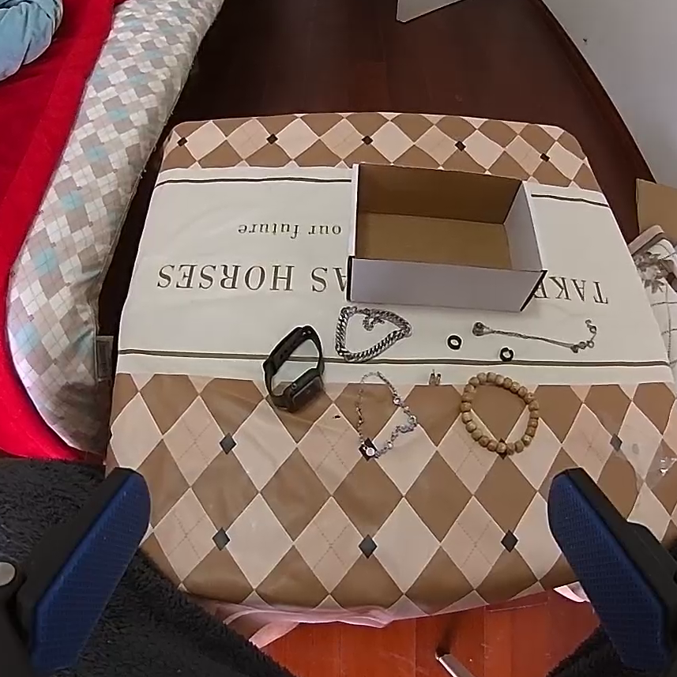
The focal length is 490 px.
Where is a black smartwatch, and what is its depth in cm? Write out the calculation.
Location: (292, 397)
Endpoints: (289, 332), (300, 408)
Apparent size = √((300 − 289)² + (408 − 332)²) = 77 px
True size ≈ 7.0 cm
Distance from the camera = focal length × true size / apparent size = 490 × 7.0 / 77 = 44.5 cm
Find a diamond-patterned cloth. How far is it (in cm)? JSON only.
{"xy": [270, 515], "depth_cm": 37.2}
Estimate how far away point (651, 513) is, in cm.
37.3
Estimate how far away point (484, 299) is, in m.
0.453
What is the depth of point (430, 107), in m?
1.315
